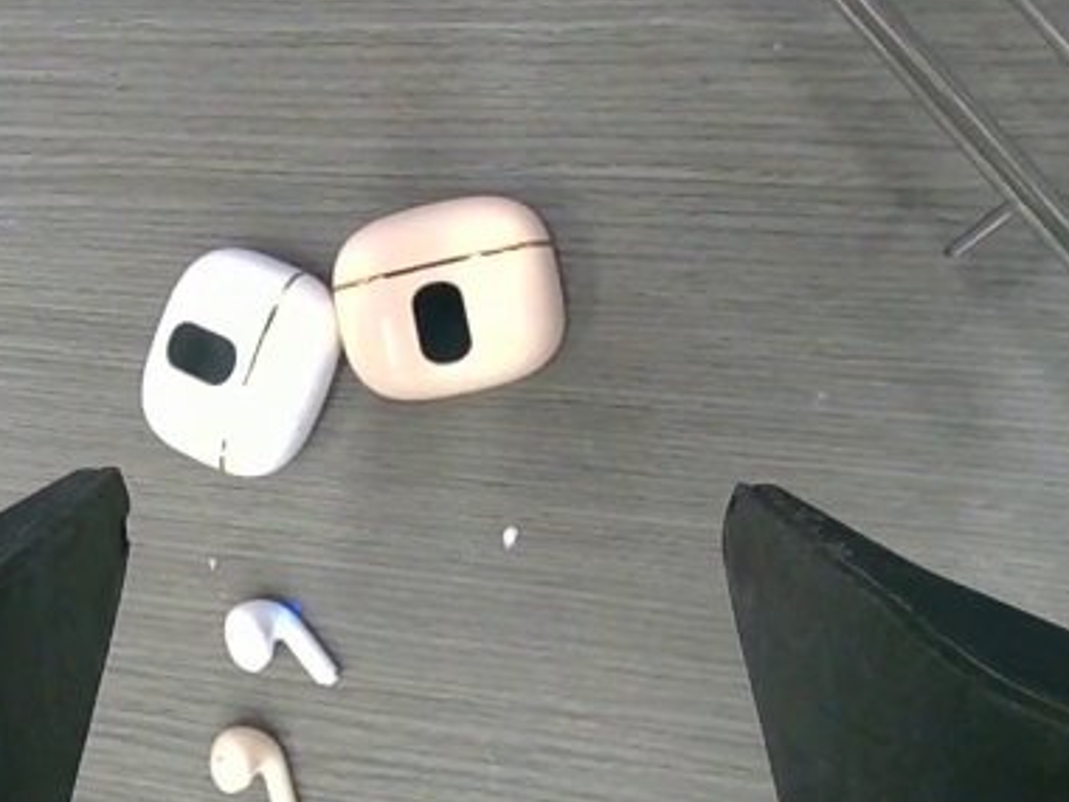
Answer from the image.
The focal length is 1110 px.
Question: i need the depth for the white charging case at <246, 350>
Answer in centimeters.
Answer: 26.2 centimeters

Question: What distance is there between the white earbud at <263, 623> and the peach case at <451, 308>? Answer in centimeters.
Answer: 9.5 centimeters

Question: How much jaw opening does the peach case at <451, 308> require? Answer in centimeters.
Answer: 5.3 centimeters

Question: I'd like to know the width of the white charging case at <246, 350>. Answer in centimeters.
Answer: 4.4 centimeters

